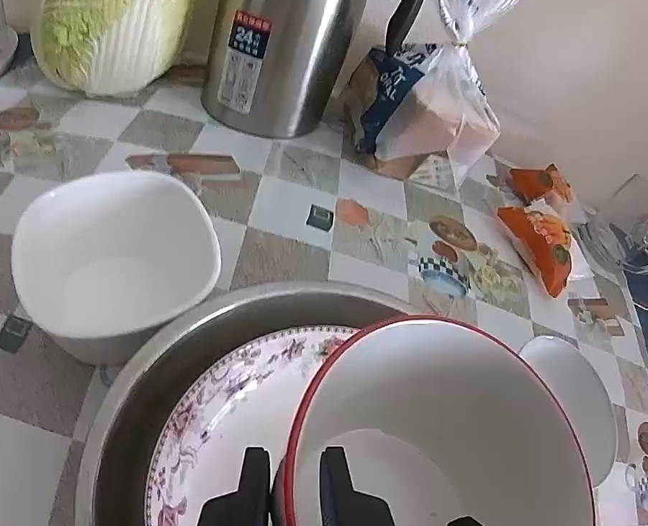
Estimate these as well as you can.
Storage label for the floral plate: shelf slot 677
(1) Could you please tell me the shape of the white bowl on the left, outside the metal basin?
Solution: A rounded square
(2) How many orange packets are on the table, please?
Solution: There are two orange packets.
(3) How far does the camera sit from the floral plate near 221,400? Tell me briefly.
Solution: Around 19.8 cm.
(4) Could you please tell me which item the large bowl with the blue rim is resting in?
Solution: Its rim is red, and it's in the metal basin
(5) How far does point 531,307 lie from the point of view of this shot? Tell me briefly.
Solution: The depth is 39.5 cm.
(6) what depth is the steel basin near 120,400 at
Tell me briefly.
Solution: Somewhere near 16.5 cm.
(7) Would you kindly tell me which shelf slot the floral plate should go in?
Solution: Shelf slot 677
